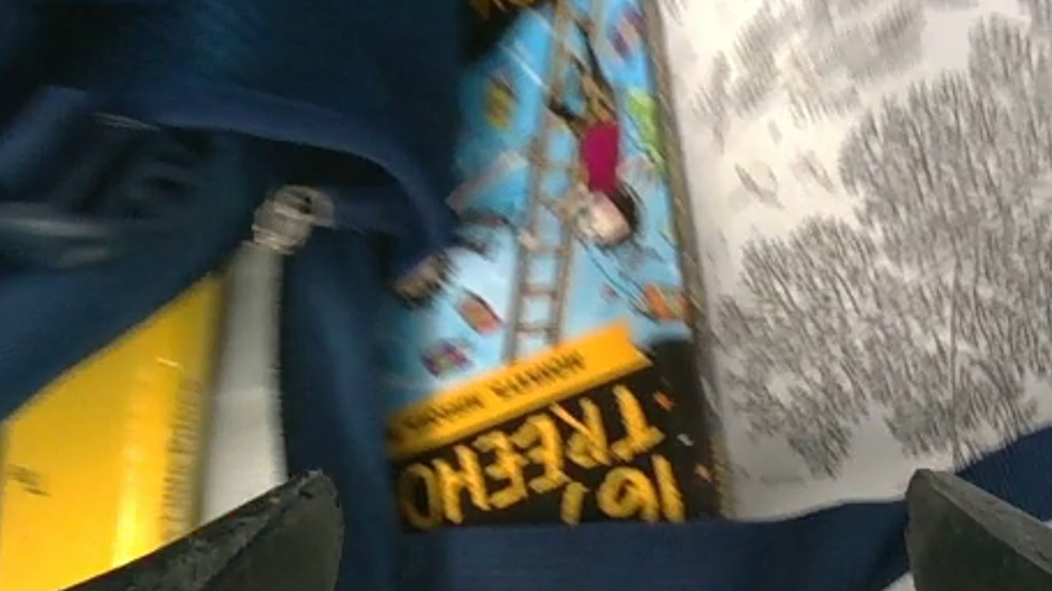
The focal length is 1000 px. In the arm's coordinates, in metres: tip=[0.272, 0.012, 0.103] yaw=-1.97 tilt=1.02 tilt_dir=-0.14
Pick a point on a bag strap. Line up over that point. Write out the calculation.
Bag strap: pixel (707, 571)
Going straight down, the gripper lands at: (787, 485)
Error right in the image ≈ -0.012 m
Error up in the image ≈ -0.019 m
Image right, in the arm's axes = (cos(yaw), sin(yaw)) = (cos(-1.97), sin(-1.97)) = (-0.389, -0.921)
Image up, in the arm's axes = (-sin(yaw), cos(yaw)) = (0.921, -0.389)
Move = error right * image right + error up * image up = -0.012 * (-0.389, -0.921) + (-0.019) * (0.921, -0.389) = (-0.013, 0.018) m
Target = tip + move = (0.272, 0.012) + (-0.013, 0.018) = (0.259, 0.030) m
Distance to move = sqrt((-0.013)^2 + 0.018^2) = 0.022 m
Lined up already (within 0.02 m)? 0.022 >= 0.02, so no
